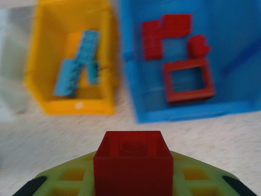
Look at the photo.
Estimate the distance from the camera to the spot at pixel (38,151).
About 11.0 inches
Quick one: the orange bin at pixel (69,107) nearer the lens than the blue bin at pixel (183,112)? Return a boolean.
False
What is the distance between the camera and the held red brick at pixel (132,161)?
About 2.2 inches
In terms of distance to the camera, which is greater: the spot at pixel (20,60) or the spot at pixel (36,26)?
The spot at pixel (20,60)
